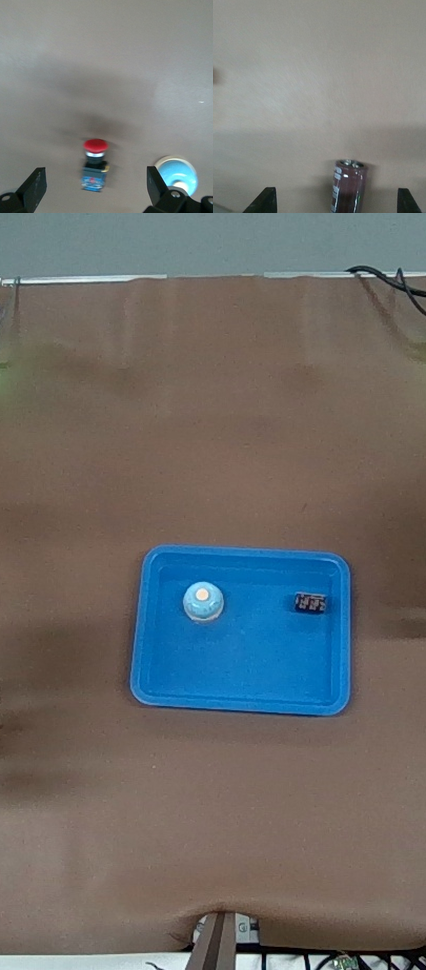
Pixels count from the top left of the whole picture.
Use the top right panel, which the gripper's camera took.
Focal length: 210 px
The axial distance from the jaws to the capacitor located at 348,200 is 7 millimetres.
